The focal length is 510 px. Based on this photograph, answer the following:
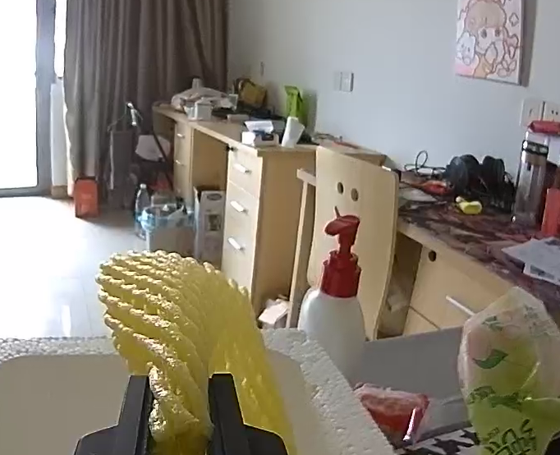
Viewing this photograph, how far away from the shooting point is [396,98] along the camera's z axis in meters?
1.957

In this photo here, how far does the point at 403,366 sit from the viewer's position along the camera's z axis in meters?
0.527

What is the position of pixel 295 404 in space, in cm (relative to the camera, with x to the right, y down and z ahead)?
(0.9, 7.9, 21.9)

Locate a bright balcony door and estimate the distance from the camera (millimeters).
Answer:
(2, 48), 3048 millimeters

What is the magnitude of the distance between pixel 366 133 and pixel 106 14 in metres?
2.167

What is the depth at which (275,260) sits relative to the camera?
1.955 m

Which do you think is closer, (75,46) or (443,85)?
(443,85)

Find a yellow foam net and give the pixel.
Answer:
(174, 344)

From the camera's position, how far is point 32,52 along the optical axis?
3.156 metres

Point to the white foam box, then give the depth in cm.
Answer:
[346,426], 18.6 cm

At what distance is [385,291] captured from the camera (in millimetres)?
1163

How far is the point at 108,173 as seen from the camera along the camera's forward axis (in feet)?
10.717

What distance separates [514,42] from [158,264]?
5.108ft

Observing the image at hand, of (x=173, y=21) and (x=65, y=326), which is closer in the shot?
(x=65, y=326)

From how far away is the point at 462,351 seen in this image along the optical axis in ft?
0.476

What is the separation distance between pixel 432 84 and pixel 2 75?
2.902 meters

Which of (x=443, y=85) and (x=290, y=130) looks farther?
(x=290, y=130)

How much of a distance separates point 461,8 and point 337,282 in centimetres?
157.5

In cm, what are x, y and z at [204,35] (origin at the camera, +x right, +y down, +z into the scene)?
(-50.7, -141.9, 352.1)

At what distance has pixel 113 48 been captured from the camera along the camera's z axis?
3.279 metres
